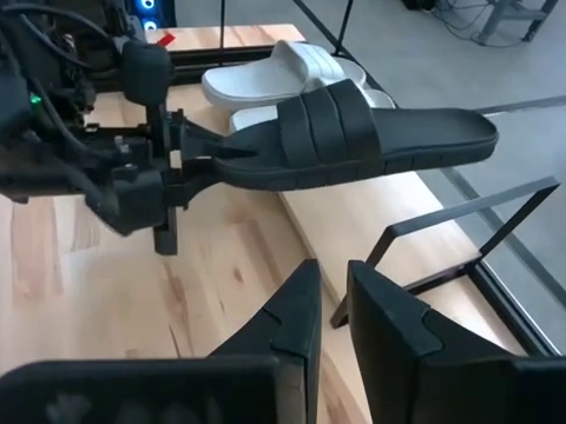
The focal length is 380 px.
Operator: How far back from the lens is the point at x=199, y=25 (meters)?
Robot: The camera is 2.540 m from the point at x=199, y=25.
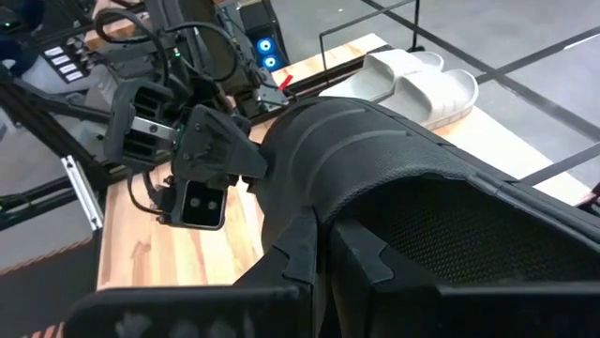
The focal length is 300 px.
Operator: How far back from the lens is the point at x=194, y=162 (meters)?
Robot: The camera is 0.235 m from the point at x=194, y=162.
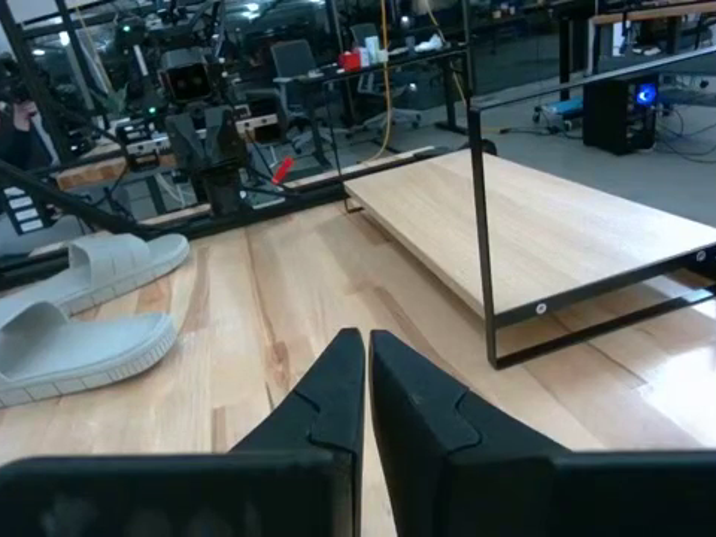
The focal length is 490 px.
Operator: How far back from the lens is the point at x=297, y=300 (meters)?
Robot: The camera is 0.492 m from the point at x=297, y=300.
